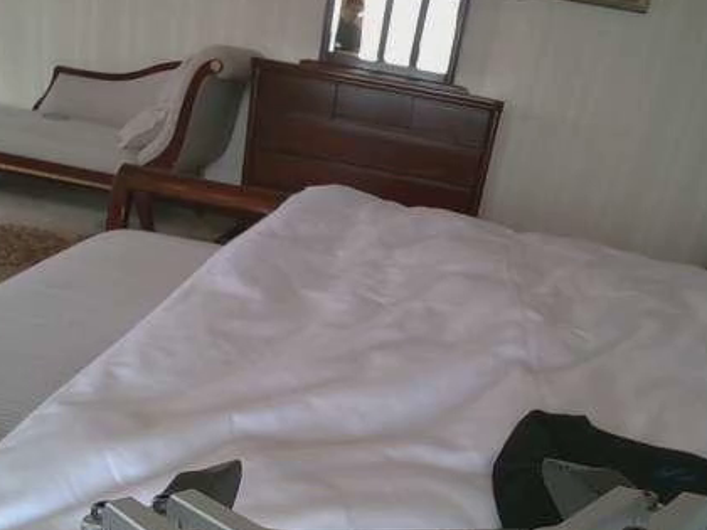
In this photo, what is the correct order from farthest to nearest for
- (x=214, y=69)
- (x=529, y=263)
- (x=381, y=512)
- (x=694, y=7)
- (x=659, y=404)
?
(x=694, y=7) > (x=214, y=69) > (x=529, y=263) > (x=659, y=404) > (x=381, y=512)

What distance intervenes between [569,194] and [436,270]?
2.622m

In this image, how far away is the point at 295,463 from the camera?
0.522 m

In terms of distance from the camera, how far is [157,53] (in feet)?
11.813

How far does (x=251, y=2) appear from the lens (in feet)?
11.428

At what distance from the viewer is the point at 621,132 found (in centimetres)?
344.4

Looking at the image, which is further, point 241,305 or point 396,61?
point 396,61

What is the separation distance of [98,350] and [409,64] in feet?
8.984

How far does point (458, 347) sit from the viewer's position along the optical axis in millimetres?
849

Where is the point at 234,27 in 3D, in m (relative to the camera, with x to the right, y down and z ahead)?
(-0.611, -1.213, 3.525)

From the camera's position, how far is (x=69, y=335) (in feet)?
3.601

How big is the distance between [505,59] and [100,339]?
9.334ft

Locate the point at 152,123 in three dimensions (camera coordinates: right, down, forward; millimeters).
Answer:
(-908, -632, 3060)

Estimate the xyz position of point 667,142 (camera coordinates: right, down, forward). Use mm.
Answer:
(1605, -623, 3434)

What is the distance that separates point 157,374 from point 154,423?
9.6 centimetres

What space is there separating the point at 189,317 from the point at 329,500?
14.01 inches

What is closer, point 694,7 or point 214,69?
point 214,69

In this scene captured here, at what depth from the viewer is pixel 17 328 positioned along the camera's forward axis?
1.088 m

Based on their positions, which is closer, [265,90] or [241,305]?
[241,305]

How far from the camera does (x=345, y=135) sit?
313.3 centimetres

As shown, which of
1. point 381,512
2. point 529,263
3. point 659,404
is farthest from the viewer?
point 529,263

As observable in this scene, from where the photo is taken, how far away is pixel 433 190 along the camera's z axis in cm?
315.4

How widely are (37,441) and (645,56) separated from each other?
350.4 centimetres
